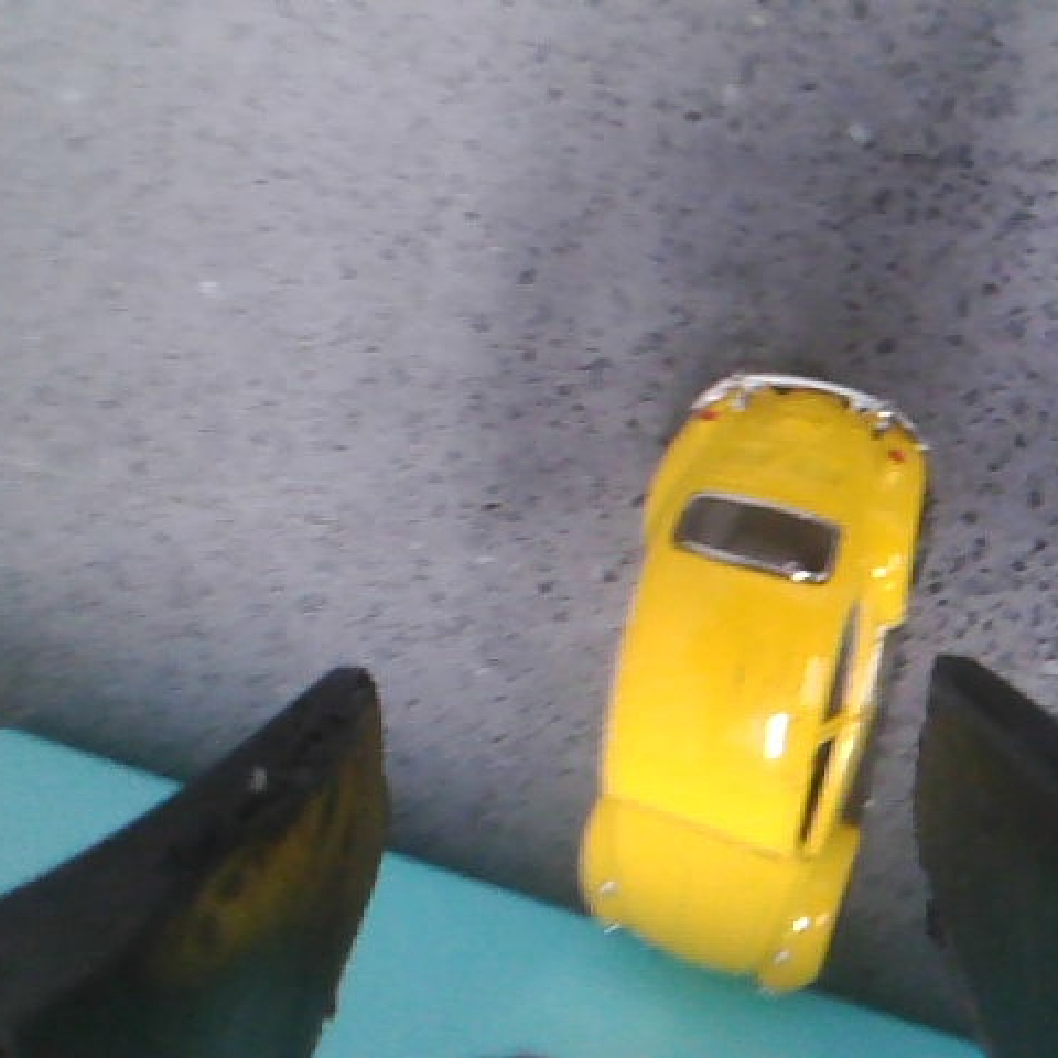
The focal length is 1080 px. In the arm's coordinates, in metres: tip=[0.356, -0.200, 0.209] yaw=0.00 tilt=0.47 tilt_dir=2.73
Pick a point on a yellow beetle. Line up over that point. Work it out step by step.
Yellow beetle: at (783, 508)
Spot straight below the gripper: (767, 665)
Error right in the picture ≈ -0.002 m
Error up in the picture ≈ 0.022 m
Picture right, in the arm's axes = (cos(yaw), sin(yaw)) = (cos(0.00), sin(0.00)) = (1.000, 0.000)
Picture up, in the arm's axes = (-sin(yaw), cos(yaw)) = (0.000, 1.000)
Move = error right * picture right + error up * picture up = -0.002 * (1.000, 0.000) + 0.022 * (0.000, 1.000) = (-0.002, 0.022) m
Goal = tip + move = (0.356, -0.200) + (-0.002, 0.022) = (0.354, -0.178) m
Distance to move = sqrt((-0.002)^2 + 0.022^2) = 0.022 m
Lined up before moving (within 0.02 m)? 0.022 >= 0.02, so no
